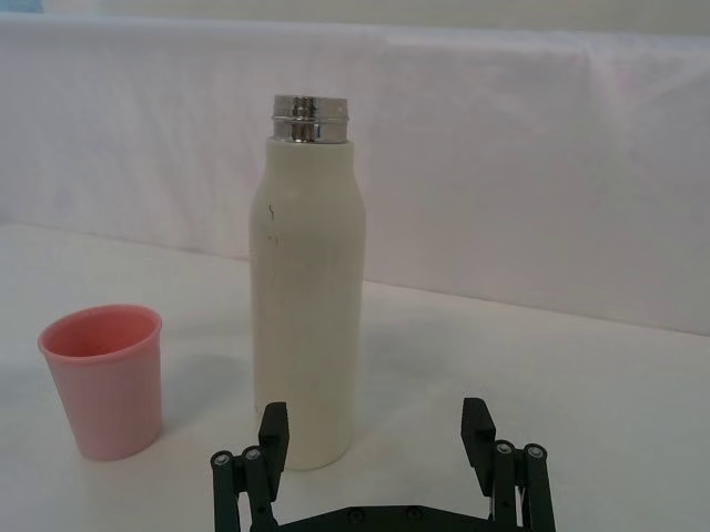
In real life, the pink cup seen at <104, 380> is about 100 mm long.
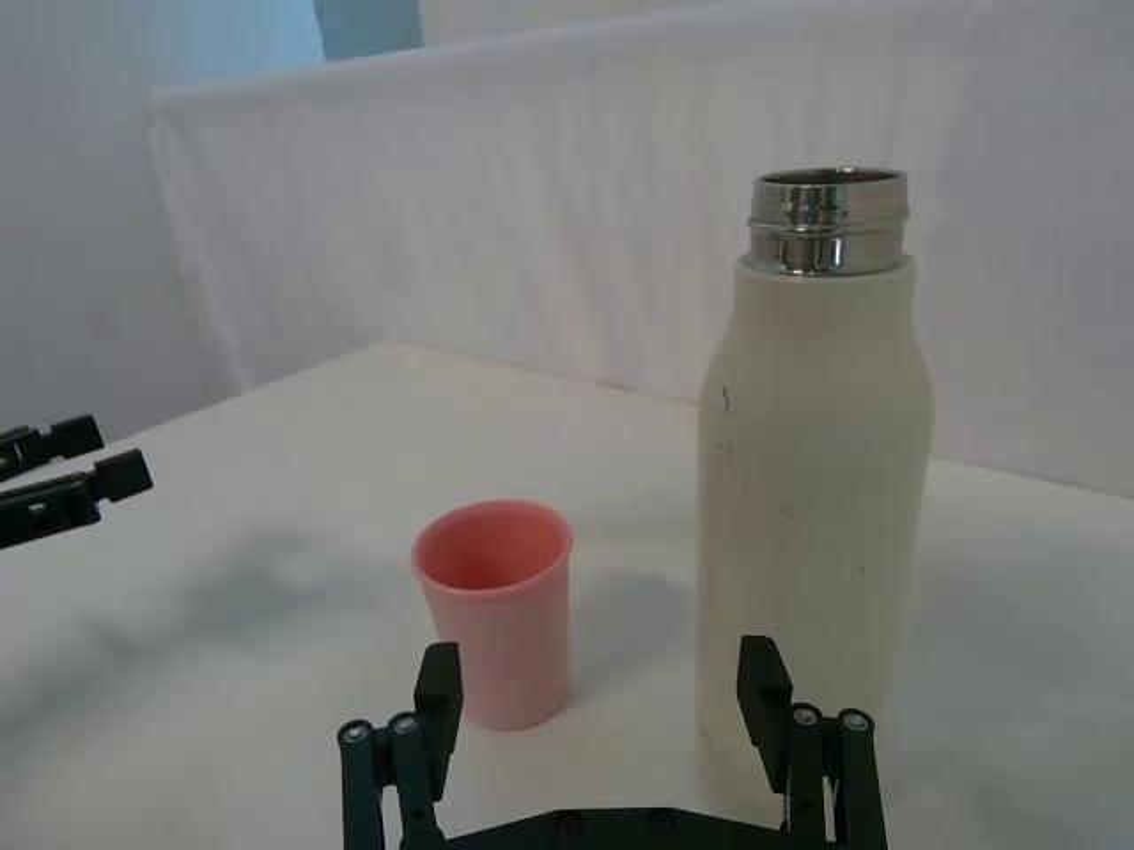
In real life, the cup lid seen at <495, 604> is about 99 mm long.
